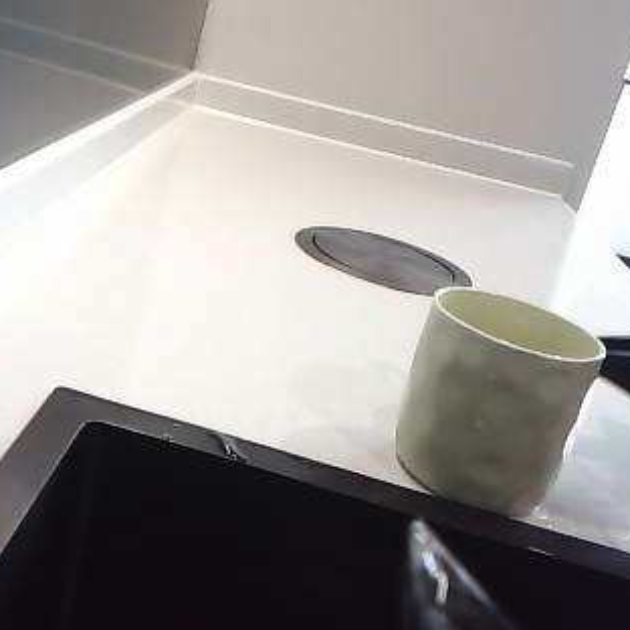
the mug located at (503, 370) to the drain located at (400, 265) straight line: 41 centimetres
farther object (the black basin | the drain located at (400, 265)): The drain
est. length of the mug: 12 centimetres
